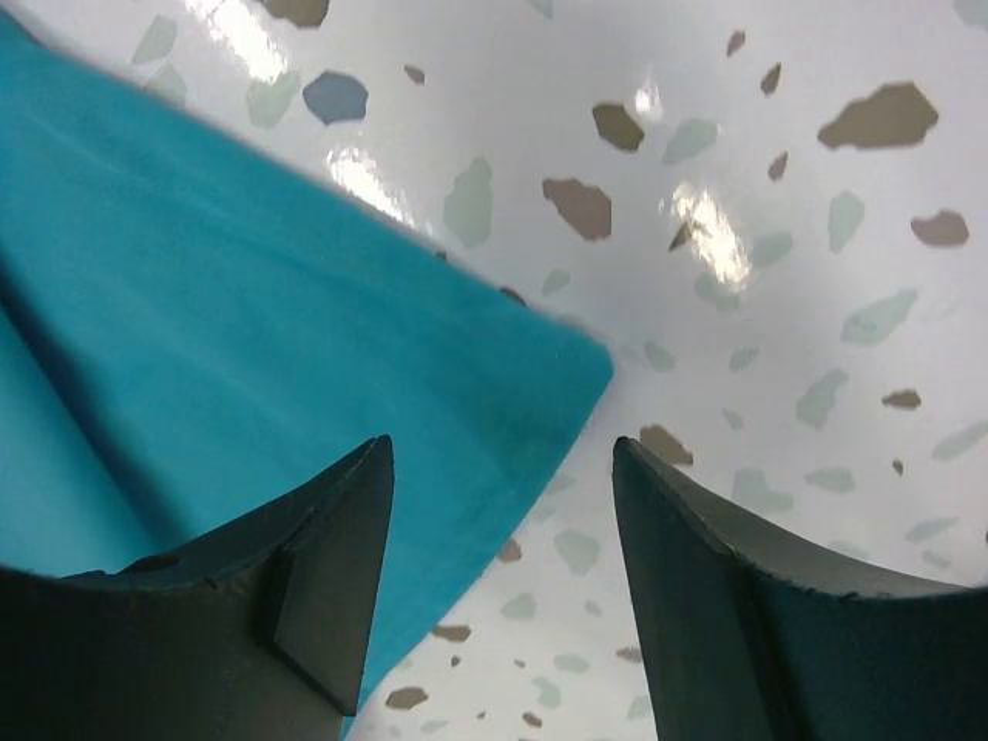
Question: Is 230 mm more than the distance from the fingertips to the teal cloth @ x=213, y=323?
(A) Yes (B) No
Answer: A

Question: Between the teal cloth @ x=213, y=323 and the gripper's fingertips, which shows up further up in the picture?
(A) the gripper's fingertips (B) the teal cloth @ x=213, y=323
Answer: B

